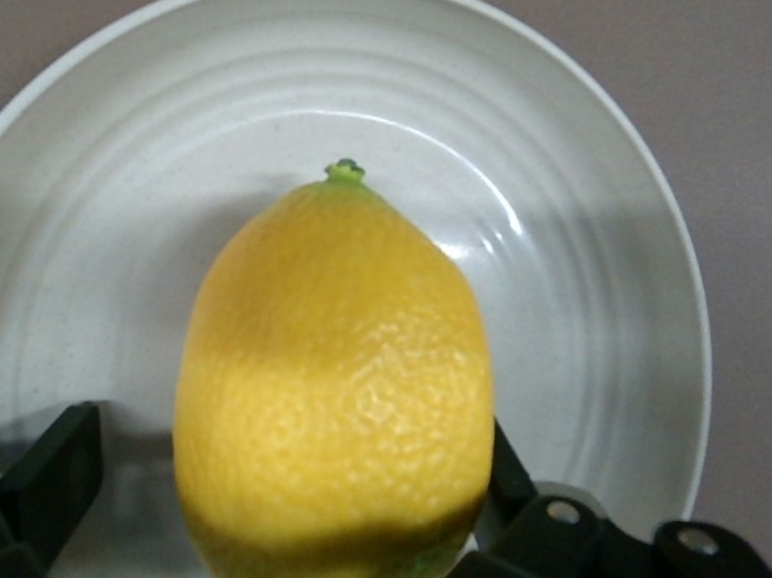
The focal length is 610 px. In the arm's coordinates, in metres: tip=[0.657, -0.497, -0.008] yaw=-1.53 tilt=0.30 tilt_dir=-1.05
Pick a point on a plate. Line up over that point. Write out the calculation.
Plate: pixel (74, 230)
Going straight down, the gripper lands at: (281, 437)
Error right in the image: about -0.050 m
Error up in the image: about 0.056 m
Image right, in the arm's axes = (cos(yaw), sin(yaw)) = (cos(-1.53), sin(-1.53)) = (0.041, -0.999)
Image up, in the arm's axes = (-sin(yaw), cos(yaw)) = (0.999, 0.041)
Move = error right * image right + error up * image up = -0.050 * (0.041, -0.999) + 0.056 * (0.999, 0.041) = (0.054, 0.052) m
New position = tip + move = (0.657, -0.497) + (0.054, 0.052) = (0.711, -0.445) m
Length of the move = sqrt(0.054^2 + 0.052^2) = 0.075 m
Lined up already (within 0.02 m)? 0.075 >= 0.02, so no
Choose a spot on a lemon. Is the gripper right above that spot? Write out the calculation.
Lemon: pixel (334, 432)
Going straight down, the gripper lands at: (281, 437)
Error right in the image: about -0.005 m, ignoring height (the point only appears right of the landing spot because of the viewpoint)
Error up in the image: about 0.023 m
Image right, in the arm's axes = (cos(yaw), sin(yaw)) = (cos(-1.53), sin(-1.53)) = (0.041, -0.999)
Image up, in the arm's axes = (-sin(yaw), cos(yaw)) = (0.999, 0.041)
Move = error right * image right + error up * image up = -0.005 * (0.041, -0.999) + 0.023 * (0.999, 0.041) = (0.023, 0.006) m
New position = tip + move = (0.657, -0.497) + (0.023, 0.006) = (0.680, -0.491) m
Length of the move = sqrt(0.023^2 + 0.006^2) = 0.024 m
Lined up (within 0.02 m)? 0.024 >= 0.02, so no
